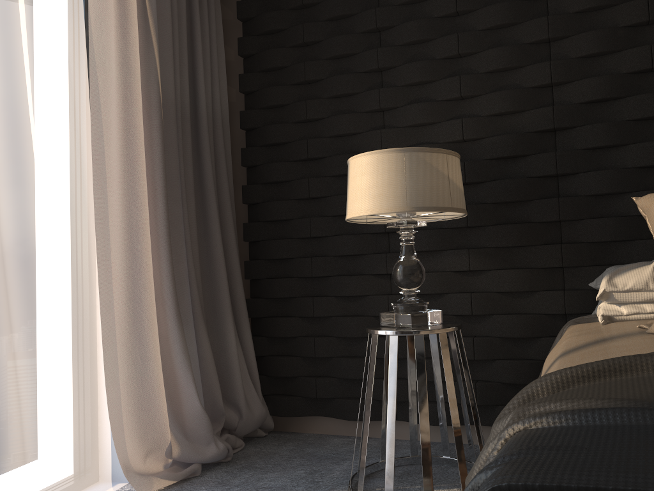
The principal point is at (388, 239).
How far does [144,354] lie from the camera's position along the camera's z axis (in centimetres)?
220

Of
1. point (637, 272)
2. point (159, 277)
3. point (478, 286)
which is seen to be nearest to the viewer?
point (637, 272)

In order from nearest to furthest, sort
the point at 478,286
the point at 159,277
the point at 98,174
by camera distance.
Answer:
the point at 98,174
the point at 159,277
the point at 478,286

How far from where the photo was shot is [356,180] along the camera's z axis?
2.03m

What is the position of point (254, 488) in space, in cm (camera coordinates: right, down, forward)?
(-52, 96, 216)

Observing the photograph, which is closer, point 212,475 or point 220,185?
point 212,475

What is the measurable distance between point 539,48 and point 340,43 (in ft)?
3.16

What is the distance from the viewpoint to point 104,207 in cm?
211

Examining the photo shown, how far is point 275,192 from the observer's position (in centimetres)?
294

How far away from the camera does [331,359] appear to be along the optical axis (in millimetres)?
2784

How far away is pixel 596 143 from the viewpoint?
93.0 inches

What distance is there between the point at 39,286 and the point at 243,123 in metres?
1.45

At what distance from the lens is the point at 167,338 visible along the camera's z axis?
230cm

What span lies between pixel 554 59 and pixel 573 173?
516 millimetres

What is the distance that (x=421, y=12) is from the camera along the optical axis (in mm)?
2692

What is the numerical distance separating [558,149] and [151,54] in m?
1.78

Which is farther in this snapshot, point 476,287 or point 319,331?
point 319,331

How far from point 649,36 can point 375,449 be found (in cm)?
216

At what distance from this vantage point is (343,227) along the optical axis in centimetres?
279

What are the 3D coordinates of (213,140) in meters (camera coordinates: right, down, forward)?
(-0.89, -0.50, 2.87)

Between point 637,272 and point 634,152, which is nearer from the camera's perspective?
point 637,272

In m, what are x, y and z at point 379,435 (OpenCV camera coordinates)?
(-0.05, 0.96, 2.75)

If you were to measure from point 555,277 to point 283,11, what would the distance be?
192cm
